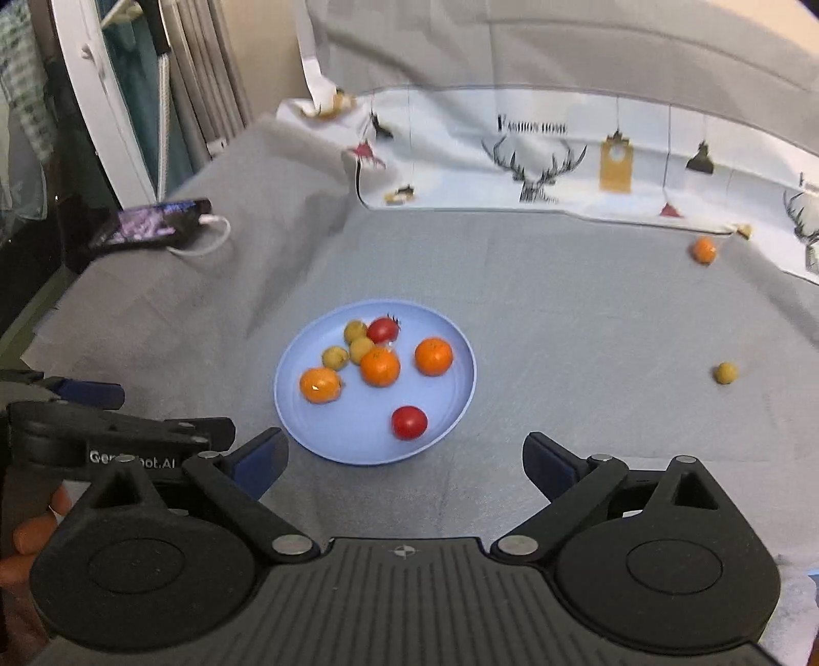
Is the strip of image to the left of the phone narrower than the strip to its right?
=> Yes
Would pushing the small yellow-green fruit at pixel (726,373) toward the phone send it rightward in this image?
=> No
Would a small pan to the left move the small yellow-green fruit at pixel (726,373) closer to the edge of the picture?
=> Yes
